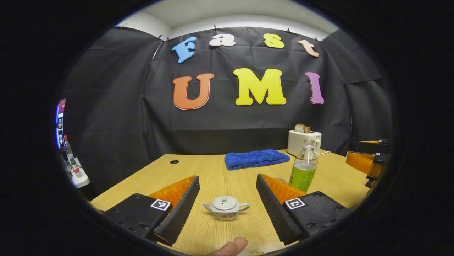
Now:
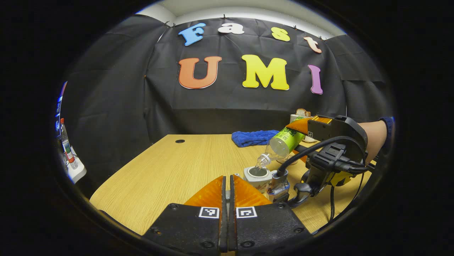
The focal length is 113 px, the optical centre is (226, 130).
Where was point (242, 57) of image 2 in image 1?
[234, 71]
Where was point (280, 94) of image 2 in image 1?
[276, 109]
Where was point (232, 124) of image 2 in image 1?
[227, 145]
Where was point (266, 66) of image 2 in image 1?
[260, 79]
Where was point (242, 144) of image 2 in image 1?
[231, 167]
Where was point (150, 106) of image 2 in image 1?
[148, 126]
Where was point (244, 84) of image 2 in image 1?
[237, 102]
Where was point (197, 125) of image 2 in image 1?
[192, 145]
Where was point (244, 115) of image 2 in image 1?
[238, 134]
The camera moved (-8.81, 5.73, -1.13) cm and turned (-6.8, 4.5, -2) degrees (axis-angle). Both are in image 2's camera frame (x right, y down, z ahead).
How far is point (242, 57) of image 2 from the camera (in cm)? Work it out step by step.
In image 1: (234, 71)
Lens distortion: too large to triangulate
Depth ≈ 61.4 cm
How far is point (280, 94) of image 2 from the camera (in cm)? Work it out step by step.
In image 1: (276, 109)
Lens distortion: too large to triangulate
Depth ≈ 65.5 cm
